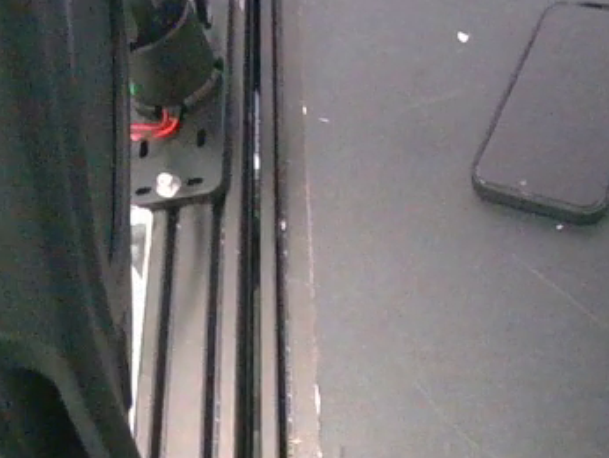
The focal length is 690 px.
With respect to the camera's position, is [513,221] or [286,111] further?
[286,111]

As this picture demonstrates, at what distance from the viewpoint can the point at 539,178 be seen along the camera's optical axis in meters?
0.37

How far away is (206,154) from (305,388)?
0.17 meters

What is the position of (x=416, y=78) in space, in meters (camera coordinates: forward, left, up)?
(0.450, -0.072, 0.096)

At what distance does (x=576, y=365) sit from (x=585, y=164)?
0.11m

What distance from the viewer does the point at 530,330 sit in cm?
34.0

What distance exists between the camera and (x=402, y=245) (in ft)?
1.26

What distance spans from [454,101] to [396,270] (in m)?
0.12

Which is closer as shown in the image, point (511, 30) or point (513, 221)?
point (513, 221)

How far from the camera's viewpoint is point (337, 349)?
36.0cm

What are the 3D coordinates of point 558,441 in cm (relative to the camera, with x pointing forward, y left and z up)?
(30.8, -11.7, -9.7)

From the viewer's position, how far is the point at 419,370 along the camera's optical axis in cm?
34.3

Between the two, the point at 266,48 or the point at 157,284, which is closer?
the point at 157,284

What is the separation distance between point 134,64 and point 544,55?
0.812 ft

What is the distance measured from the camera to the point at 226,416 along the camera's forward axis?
1.155 feet

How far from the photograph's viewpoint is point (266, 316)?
0.38 m

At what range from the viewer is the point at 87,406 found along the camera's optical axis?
0.210 feet

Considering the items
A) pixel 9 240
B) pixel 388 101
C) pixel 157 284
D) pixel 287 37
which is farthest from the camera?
pixel 287 37

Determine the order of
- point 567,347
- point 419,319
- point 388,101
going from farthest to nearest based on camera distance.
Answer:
point 388,101, point 419,319, point 567,347

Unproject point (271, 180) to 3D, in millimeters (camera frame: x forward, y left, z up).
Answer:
(436, 20, 30)

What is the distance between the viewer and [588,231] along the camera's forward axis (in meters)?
0.36

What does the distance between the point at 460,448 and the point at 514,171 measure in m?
0.15
